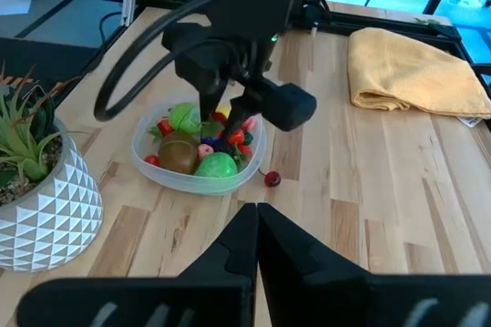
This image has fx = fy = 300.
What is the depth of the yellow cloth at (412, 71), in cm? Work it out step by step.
Physical size ≈ 22.7 cm
Edge pixels: (348, 66), (475, 77)
Apparent size = sqrt((475 - 348)^2 + (77 - 66)^2) = 127 px
Depth = focal length * physical size / apparent size = 300 * 22.7 / 127 = 53.6 cm
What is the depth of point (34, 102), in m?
0.26
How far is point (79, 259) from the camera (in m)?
0.33
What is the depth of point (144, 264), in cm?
32.7
